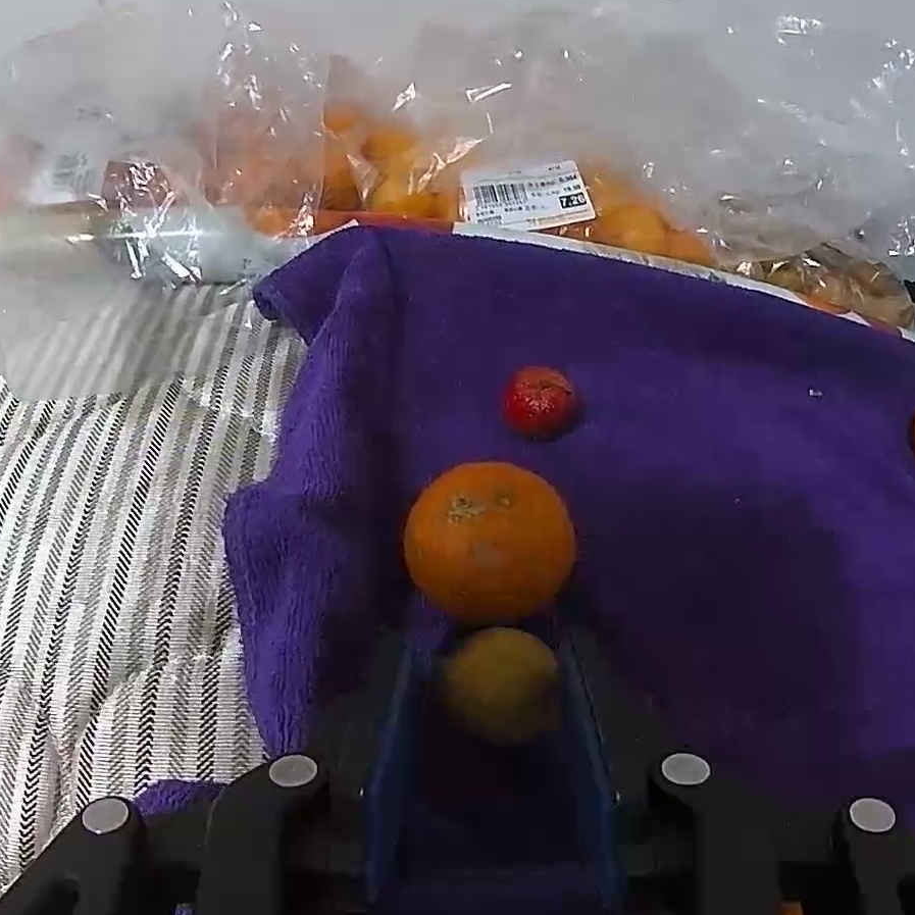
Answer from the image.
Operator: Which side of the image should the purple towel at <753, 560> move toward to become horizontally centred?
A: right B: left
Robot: B
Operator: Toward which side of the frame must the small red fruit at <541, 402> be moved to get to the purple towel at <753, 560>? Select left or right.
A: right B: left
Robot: A
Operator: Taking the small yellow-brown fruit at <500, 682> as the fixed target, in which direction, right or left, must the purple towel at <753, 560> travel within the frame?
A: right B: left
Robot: B
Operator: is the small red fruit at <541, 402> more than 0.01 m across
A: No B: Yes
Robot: B
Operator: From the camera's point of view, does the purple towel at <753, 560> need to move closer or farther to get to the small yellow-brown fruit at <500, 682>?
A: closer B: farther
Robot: A
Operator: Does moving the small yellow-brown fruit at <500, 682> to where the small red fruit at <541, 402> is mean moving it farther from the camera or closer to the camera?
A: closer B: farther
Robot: B
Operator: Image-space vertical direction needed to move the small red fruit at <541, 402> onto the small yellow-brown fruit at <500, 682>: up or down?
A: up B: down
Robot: B
